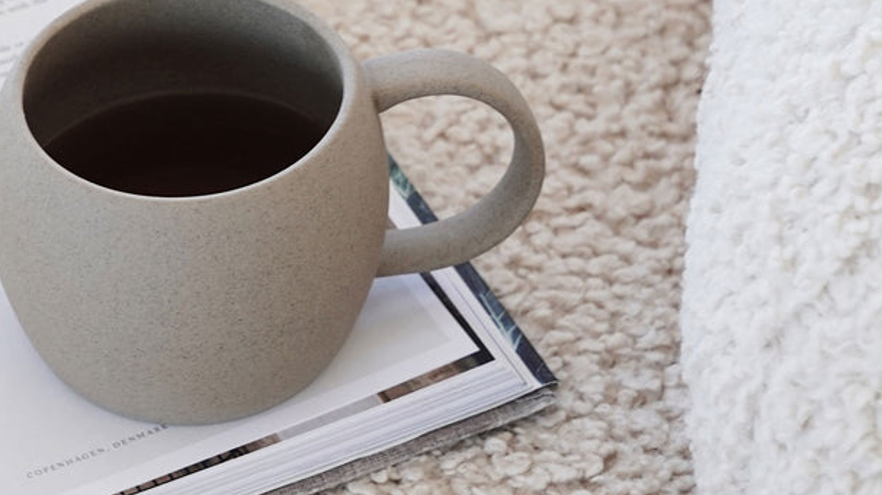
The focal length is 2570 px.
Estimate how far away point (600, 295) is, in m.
0.628
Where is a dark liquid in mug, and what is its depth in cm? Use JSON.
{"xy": [185, 144], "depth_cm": 60.2}
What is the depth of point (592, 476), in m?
0.590
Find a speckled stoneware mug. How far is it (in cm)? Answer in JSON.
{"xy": [214, 193], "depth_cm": 58.3}
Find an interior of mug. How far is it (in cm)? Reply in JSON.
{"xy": [183, 89], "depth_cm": 59.9}
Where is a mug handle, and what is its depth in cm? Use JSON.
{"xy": [497, 199], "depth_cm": 59.5}
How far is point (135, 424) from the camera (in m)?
0.590
